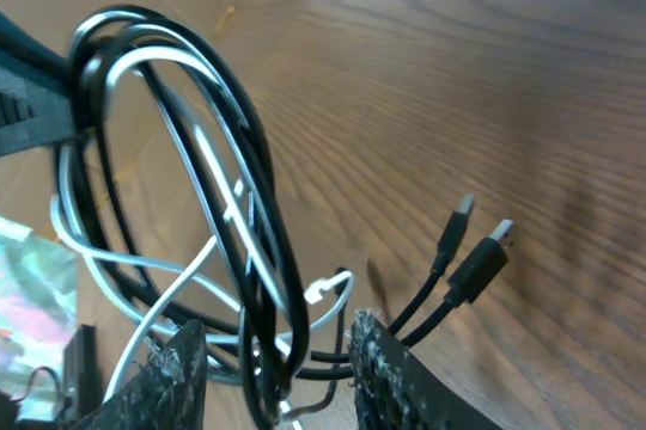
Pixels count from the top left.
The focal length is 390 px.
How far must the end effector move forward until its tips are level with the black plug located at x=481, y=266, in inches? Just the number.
3.0
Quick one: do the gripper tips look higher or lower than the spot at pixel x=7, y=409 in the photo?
higher
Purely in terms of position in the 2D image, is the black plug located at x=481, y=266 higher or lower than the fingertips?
higher
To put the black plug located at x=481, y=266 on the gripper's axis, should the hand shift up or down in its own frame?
down
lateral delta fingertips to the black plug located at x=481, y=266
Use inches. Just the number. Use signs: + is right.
3.7
